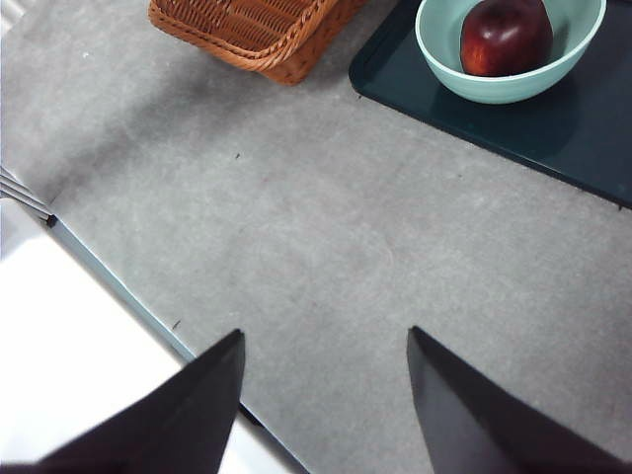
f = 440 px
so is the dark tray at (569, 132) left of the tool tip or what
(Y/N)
N
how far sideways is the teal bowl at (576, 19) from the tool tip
right by 17.3 cm
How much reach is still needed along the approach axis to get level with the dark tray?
21.3 cm
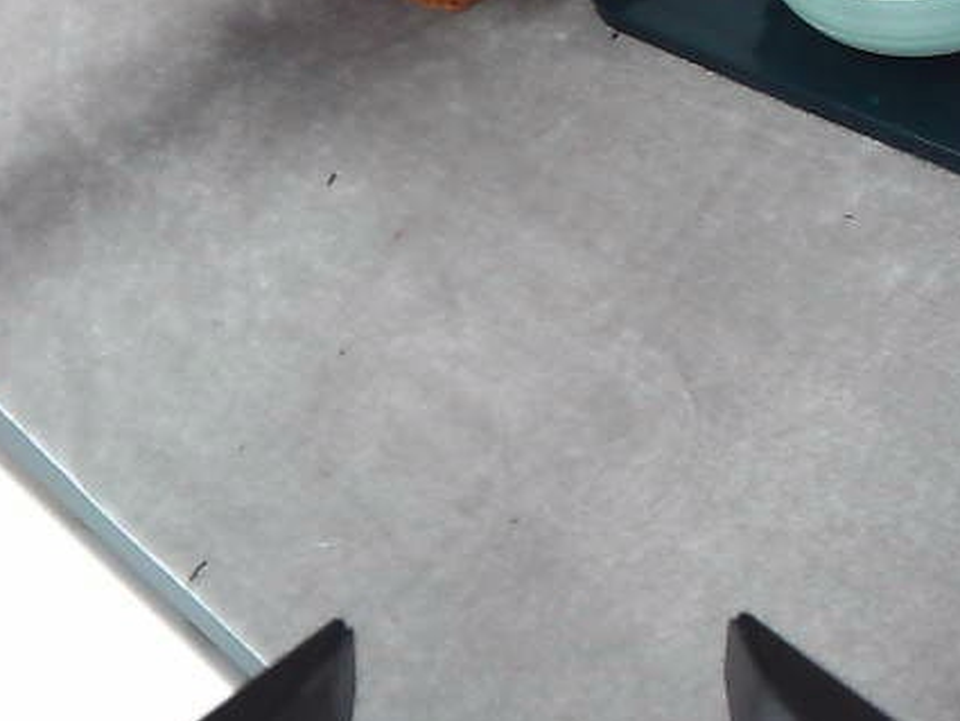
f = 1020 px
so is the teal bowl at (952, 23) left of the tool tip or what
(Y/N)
N
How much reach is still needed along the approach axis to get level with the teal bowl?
20.3 cm
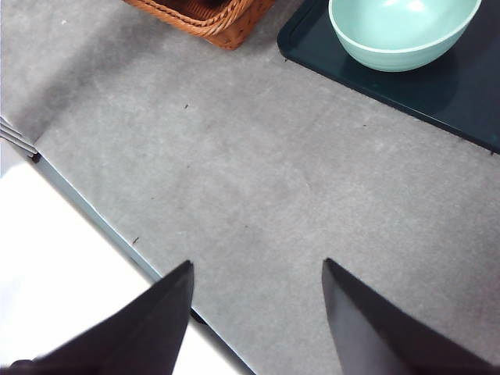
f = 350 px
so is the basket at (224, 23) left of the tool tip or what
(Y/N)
Y
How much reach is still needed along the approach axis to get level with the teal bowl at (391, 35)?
27.3 cm
